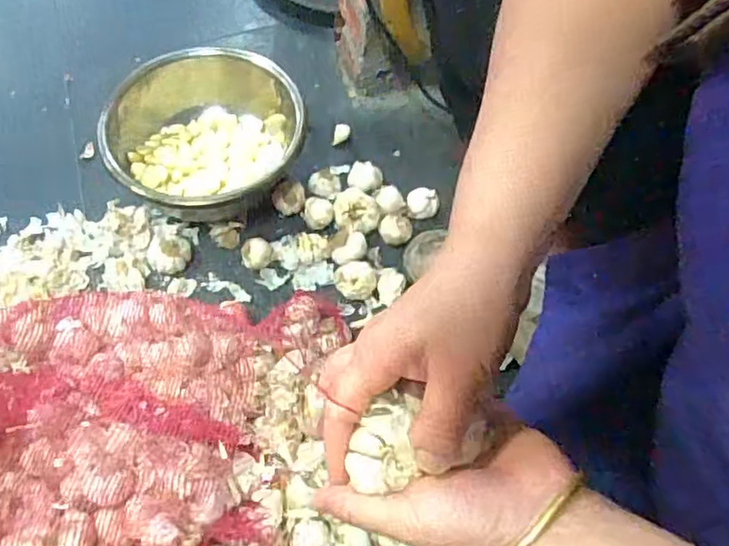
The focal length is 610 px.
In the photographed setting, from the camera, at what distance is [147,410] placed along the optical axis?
0.601m

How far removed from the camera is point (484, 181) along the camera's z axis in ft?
1.079

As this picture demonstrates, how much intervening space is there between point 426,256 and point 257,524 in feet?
1.172

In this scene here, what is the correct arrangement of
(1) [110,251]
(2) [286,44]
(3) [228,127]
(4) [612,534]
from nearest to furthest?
1. (4) [612,534]
2. (1) [110,251]
3. (3) [228,127]
4. (2) [286,44]

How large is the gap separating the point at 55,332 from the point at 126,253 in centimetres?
15.4

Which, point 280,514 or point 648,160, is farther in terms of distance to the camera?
point 280,514

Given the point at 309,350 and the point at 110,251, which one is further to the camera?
the point at 110,251

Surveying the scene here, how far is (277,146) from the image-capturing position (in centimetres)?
84.9

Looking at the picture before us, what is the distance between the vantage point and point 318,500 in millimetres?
344

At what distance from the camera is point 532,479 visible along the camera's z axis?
321mm

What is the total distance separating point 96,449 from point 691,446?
0.507 meters

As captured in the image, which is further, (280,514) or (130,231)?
(130,231)

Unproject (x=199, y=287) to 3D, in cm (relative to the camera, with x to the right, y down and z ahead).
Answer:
(-21.2, 1.9, 75.5)

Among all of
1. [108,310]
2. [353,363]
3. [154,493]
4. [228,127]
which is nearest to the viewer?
[353,363]

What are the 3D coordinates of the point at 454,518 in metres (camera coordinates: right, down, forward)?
(0.040, 0.118, 0.310)

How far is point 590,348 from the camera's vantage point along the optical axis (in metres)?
0.466

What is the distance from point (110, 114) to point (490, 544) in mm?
689

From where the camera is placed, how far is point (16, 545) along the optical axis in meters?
0.554

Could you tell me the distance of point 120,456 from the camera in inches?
23.37

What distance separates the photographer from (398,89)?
92.6 cm

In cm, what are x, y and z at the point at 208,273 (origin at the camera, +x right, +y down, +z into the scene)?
(-20.2, 0.1, 76.4)

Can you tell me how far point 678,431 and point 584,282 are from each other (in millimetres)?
114

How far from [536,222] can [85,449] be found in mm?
503
